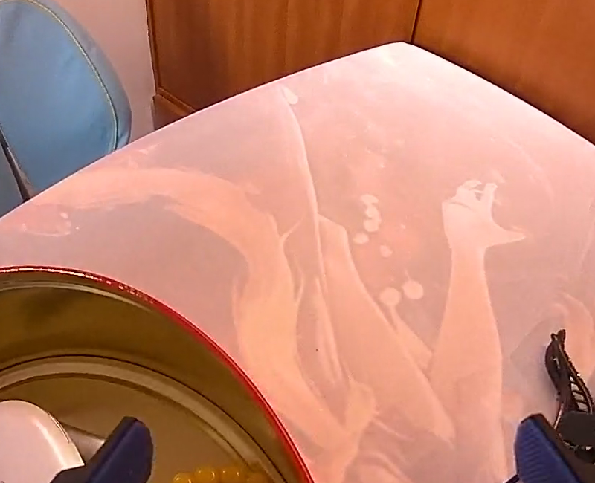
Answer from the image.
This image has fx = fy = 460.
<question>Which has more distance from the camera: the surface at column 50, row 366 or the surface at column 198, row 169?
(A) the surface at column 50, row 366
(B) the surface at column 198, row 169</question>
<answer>(B) the surface at column 198, row 169</answer>
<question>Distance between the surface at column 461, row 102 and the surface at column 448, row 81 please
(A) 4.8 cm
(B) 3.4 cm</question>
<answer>(A) 4.8 cm</answer>
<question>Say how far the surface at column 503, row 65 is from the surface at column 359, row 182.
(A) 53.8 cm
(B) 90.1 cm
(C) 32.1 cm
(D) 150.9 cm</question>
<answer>(C) 32.1 cm</answer>
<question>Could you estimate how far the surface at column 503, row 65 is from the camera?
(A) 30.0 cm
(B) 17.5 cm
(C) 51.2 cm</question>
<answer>(C) 51.2 cm</answer>
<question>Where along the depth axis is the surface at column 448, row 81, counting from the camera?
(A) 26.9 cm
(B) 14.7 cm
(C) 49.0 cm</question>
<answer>(C) 49.0 cm</answer>
